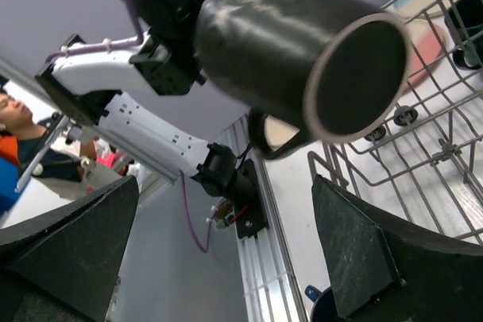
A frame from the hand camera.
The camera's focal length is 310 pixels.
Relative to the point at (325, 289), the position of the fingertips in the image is higher.
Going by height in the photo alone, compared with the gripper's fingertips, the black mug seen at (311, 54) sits higher.
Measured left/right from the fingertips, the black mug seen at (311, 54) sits 3.0 centimeters right.
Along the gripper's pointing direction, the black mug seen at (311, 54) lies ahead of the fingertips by 0.7 centimeters.
